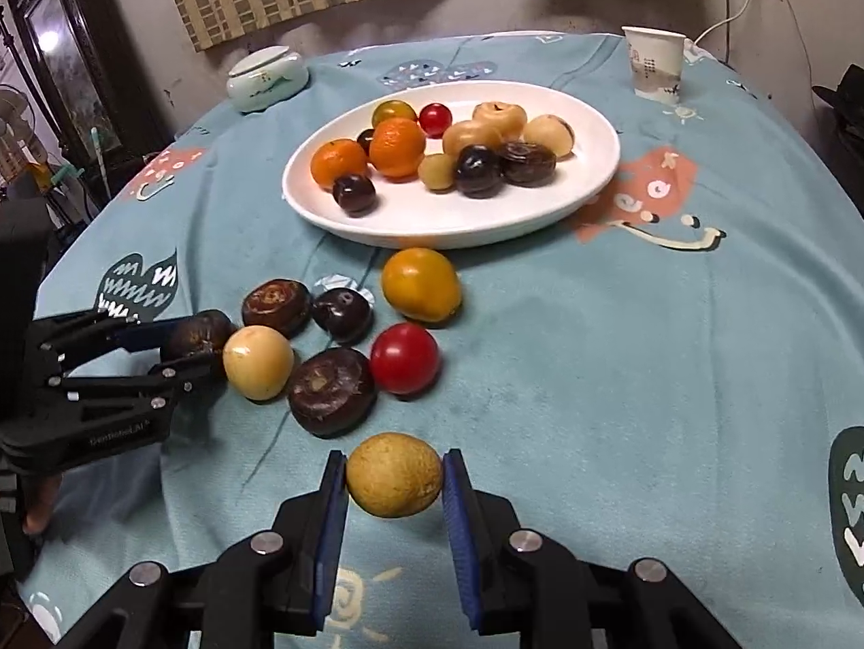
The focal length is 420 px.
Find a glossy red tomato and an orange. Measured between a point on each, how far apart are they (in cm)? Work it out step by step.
Glossy red tomato: pixel (405, 359), depth ≈ 18.1 cm
Orange: pixel (421, 285), depth ≈ 19.9 cm
Difference across the image ≈ 3.6 cm
Depth difference = 19.9 - 18.1 = 1.8 cm
Straight-line distance = sqrt(difference across the image^2 + depth difference^2) = sqrt(3.6^2 + 1.8^2) = 4.0 cm
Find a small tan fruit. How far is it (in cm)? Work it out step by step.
Position in the image: (395, 475)
Edge pixels: (394, 432), (394, 518)
Size in pixels = 518 - 432 = 86 px
Real size ≈ 2.4 cm
Depth = focal length * real size / size in pixels = 420 * 2.4 / 86 = 11.7 cm
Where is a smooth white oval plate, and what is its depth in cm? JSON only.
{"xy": [574, 199], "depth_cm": 20.2}
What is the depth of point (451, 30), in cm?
90.1
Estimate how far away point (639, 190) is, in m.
0.245
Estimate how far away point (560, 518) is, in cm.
14.4
